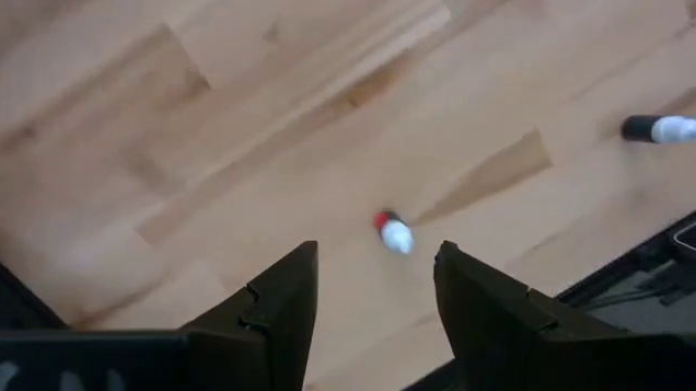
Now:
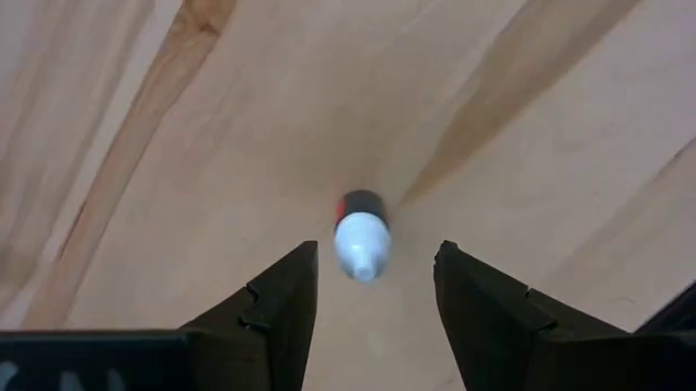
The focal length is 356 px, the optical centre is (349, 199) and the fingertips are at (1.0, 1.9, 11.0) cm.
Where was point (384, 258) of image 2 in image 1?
[408, 252]
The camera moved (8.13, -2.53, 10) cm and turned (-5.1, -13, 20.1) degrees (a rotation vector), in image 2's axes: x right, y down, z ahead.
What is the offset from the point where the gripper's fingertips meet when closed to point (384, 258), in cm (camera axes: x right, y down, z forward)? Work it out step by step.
Match in image 1: (408, 252)
Lens distortion: small
Without the rotation = (408, 252) rotated by (5.1, 13, -20.1) degrees = (504, 183)
Parallax in x = 504 - 384 = 120 px
Pixels from centre = 504 - 349 = 155 px
Depth = (focal length * move right - pixels from centre * move ahead) / parallax = (356 * 8.13 - 155 * 10) / 120 = (2894.28 - 1550) / 120 = 1344.28 / 120 = 11.2 cm
Right of the camera = (x - centre x) * depth / focal length = (384 - 349) * 11.2 / 356 = 1.1 cm
Down from the camera = (y - centre y) * depth / focal length = (258 - 199) * 11.2 / 356 = 1.9 cm
Offset = (right, down, depth) - fingertips = (1.1, 1.9, 11.2) - (1.0, 1.9, 11.0) = (0.1, 0.0, 0.2) cm
If I closed now, would that point be between the fingertips? yes
